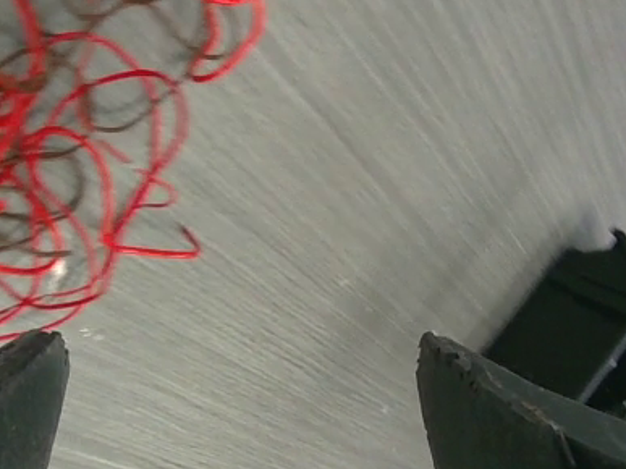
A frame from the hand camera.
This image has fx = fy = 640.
Quick sanity check: point (x=516, y=440) more than 6 cm out from the camera? Answer yes or no.
yes
Seen from the camera, which is farther off, point (x=109, y=83) or point (x=279, y=18)?
point (x=279, y=18)
Need the farther of point (x=36, y=180) and the spot at (x=576, y=325) from the camera.
spot at (x=576, y=325)
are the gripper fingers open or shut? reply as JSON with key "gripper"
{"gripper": "open"}
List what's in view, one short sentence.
A tangle of red and brown strands, a black object at the right edge, and two dark gripper fingers over a grey surface.
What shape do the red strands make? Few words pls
loose, tangled loops
